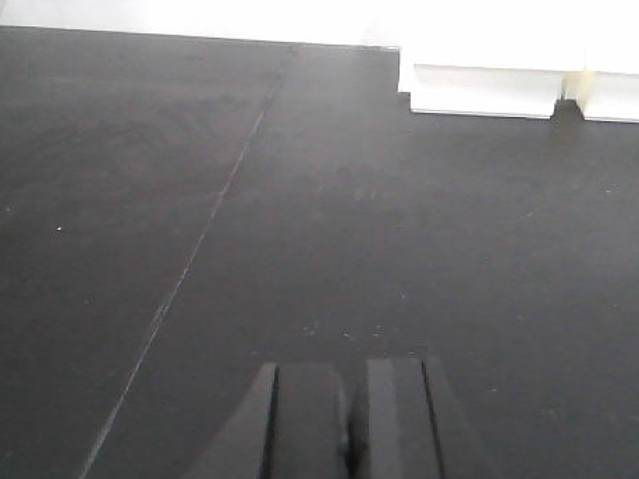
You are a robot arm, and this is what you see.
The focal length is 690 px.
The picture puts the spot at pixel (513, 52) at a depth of 577 millimeters.
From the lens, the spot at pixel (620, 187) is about 510 millimeters away.
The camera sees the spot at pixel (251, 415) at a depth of 98 millimeters.
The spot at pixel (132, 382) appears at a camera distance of 338 millimeters.
